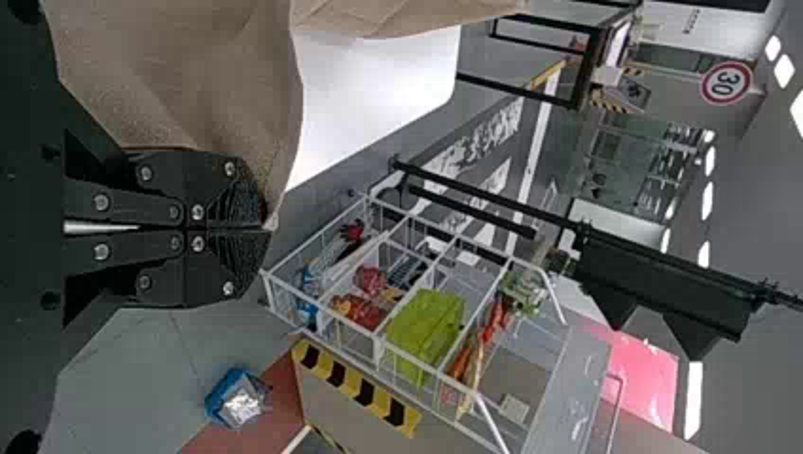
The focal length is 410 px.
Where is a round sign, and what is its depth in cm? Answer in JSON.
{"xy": [728, 78], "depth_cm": 450.8}
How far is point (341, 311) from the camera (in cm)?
167.8
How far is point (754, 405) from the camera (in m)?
3.30
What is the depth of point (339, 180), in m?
2.12
